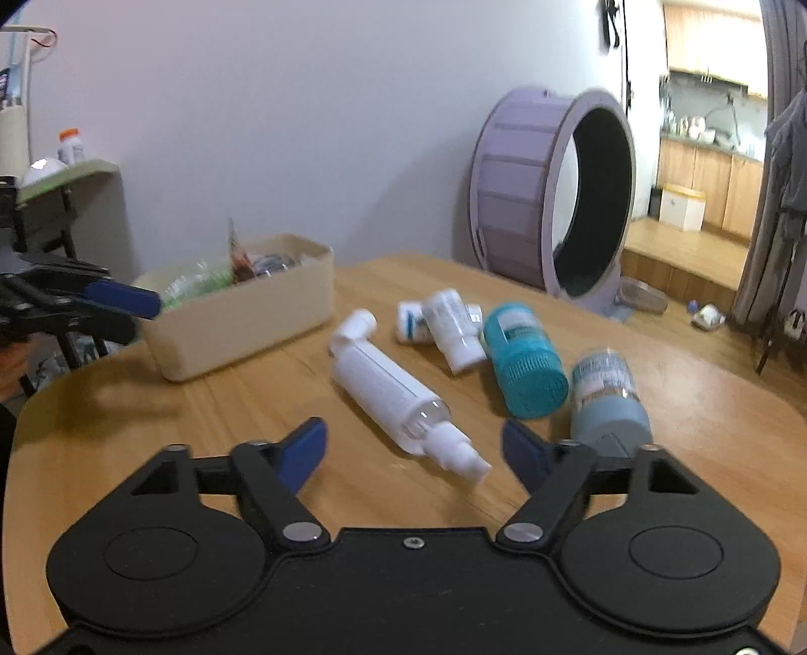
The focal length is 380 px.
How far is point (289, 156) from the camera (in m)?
0.841
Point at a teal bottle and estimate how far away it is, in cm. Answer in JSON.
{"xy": [528, 367], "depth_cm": 23.4}
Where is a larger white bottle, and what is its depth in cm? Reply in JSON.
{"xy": [407, 410], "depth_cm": 21.0}
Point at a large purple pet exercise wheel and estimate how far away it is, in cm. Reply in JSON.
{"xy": [519, 165], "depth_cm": 97.1}
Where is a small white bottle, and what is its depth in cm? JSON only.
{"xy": [447, 317], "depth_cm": 28.7}
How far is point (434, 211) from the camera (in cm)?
121.5
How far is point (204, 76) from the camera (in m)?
0.605
